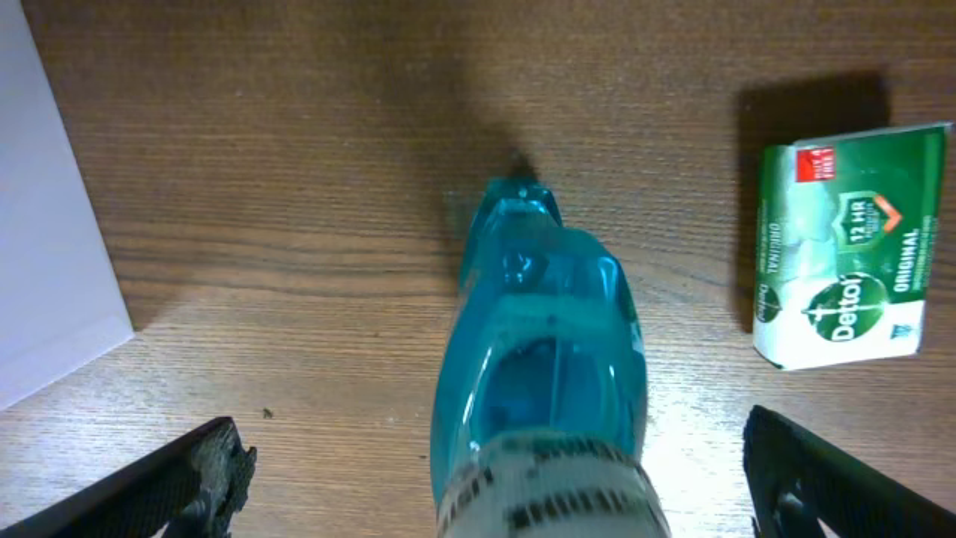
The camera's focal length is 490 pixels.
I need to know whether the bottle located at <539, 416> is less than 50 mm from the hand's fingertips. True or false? True.
